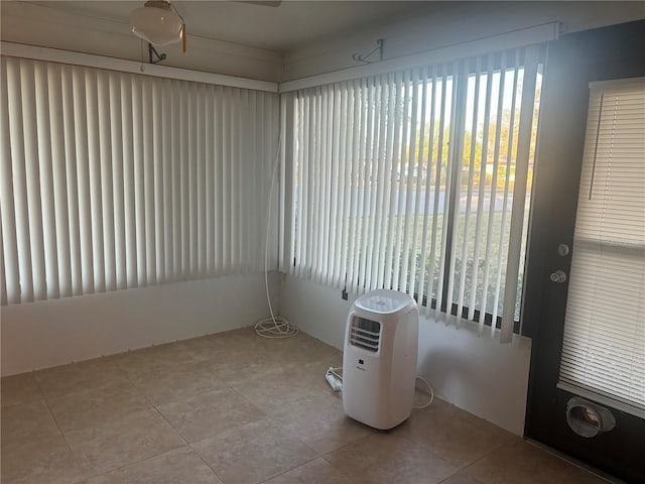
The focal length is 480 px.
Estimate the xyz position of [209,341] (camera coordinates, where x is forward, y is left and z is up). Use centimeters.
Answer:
(400, 95, -83)

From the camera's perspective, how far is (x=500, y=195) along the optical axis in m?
2.60

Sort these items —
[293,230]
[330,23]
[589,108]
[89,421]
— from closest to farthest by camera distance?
[589,108], [89,421], [330,23], [293,230]

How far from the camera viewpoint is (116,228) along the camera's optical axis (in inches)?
138

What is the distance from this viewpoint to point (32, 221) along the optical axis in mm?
3184

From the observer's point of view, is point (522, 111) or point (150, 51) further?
point (150, 51)

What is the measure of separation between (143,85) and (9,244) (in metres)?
1.42

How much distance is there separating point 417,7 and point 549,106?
3.52 ft

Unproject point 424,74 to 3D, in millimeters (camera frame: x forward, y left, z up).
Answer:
(2918, -624, 1023)

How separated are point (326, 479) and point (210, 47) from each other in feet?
10.4

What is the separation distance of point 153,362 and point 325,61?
8.70ft

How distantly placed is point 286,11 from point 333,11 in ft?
0.96

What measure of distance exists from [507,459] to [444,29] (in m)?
2.43

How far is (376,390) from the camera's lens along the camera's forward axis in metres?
2.63

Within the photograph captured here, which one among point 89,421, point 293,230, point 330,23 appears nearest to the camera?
point 89,421

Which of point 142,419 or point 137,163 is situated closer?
point 142,419

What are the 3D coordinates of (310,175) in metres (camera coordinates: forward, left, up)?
(3.96, 0.10, 0.55)

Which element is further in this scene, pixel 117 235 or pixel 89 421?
pixel 117 235

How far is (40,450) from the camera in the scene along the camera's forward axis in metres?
2.42

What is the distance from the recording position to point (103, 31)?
3.28m

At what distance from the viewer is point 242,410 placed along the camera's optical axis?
9.45 feet

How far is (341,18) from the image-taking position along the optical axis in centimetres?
316

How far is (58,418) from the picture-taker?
2721 mm
